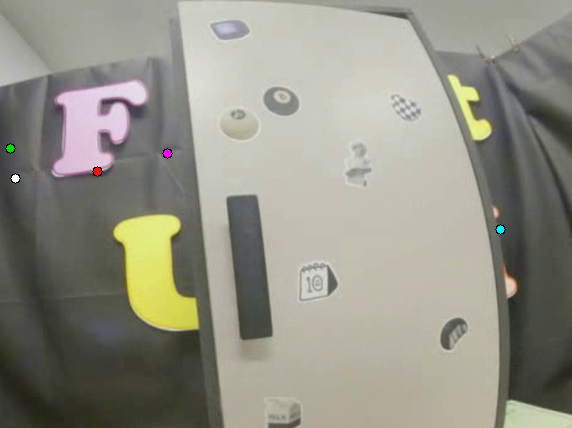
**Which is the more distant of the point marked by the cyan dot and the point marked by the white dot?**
The point marked by the cyan dot, I'd say.

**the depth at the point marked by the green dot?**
Looks like 39.0 inches.

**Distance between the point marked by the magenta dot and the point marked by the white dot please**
Roughly 18.2 inches.

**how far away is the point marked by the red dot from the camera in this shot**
The camera is 39.6 inches from the point marked by the red dot.

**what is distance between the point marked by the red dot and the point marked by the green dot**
Somewhere around 12.9 inches.

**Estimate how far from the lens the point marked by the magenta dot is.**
41.6 inches or so.

